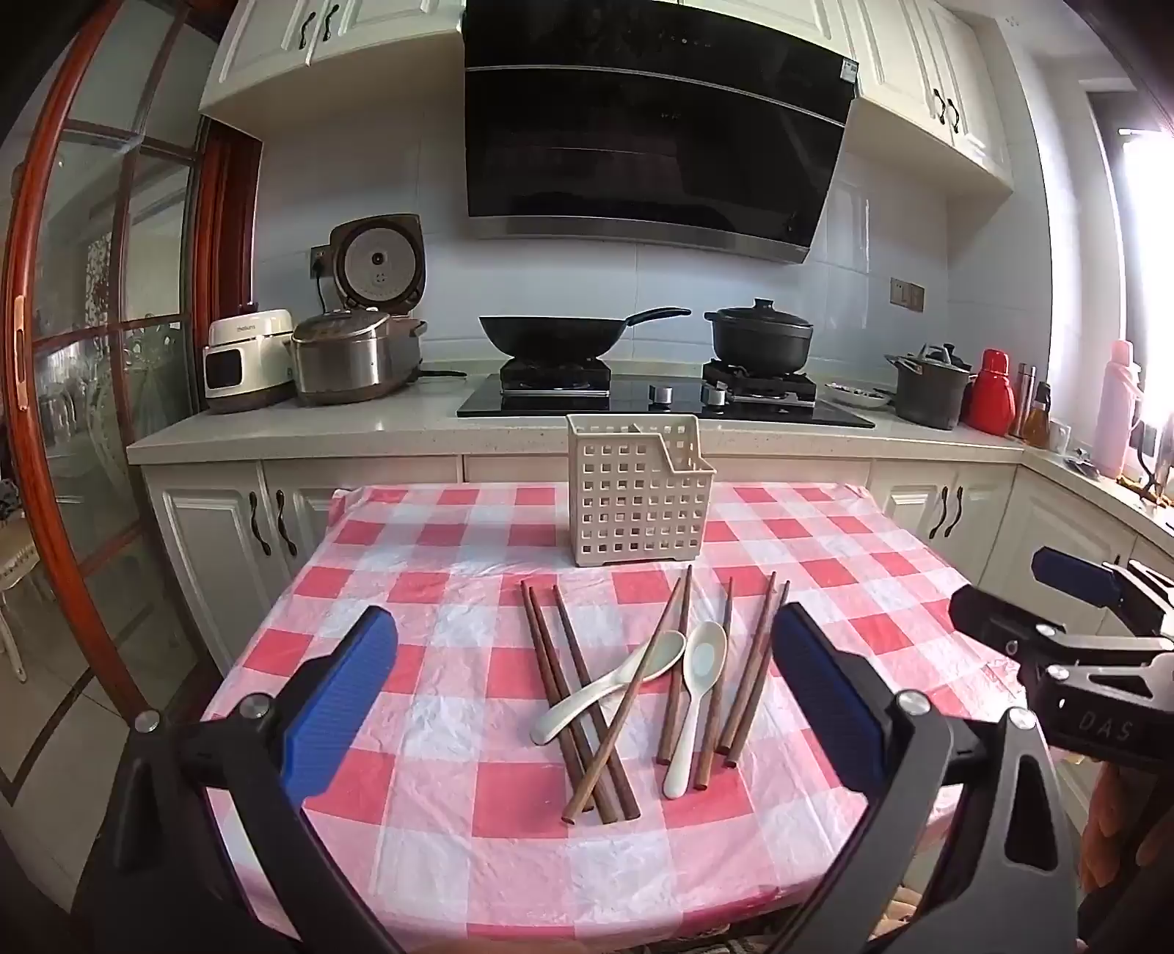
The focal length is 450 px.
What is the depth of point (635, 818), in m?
0.21
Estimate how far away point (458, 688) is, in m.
0.31
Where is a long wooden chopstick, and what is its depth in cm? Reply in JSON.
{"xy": [629, 806], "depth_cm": 22.0}
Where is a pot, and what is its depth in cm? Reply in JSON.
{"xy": [760, 339], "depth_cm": 85.8}
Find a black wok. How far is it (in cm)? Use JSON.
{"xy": [540, 339], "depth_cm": 82.8}
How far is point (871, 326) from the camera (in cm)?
123.5
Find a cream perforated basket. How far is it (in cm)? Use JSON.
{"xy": [642, 481], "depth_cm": 45.7}
